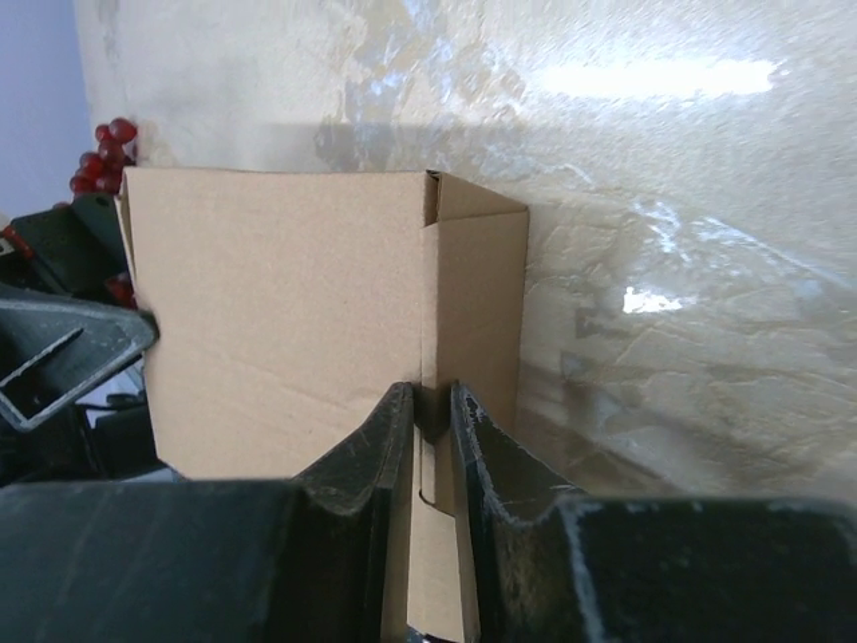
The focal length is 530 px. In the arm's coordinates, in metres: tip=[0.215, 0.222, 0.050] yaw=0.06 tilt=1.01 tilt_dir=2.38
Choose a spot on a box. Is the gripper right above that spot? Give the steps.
Box: at (301, 294)
Going straight down, the gripper lands at: (505, 371)
Error right in the image ≈ -0.048 m
Error up in the image ≈ 0.024 m
Image right, in the arm's axes = (cos(yaw), sin(yaw)) = (cos(0.06), sin(0.06)) = (0.998, 0.060)
Image up, in the arm's axes = (-sin(yaw), cos(yaw)) = (-0.060, 0.998)
Move = error right · image right + error up · image up = -0.048 · (0.998, 0.060) + 0.024 · (-0.060, 0.998) = (-0.049, 0.021) m
New position = tip + move = (0.215, 0.222) + (-0.049, 0.021) = (0.166, 0.243) m
Distance to move = √((-0.049)² + 0.021²) = 0.053 m
Lined up (within 0.02 m)? 0.053 ≥ 0.02, so no
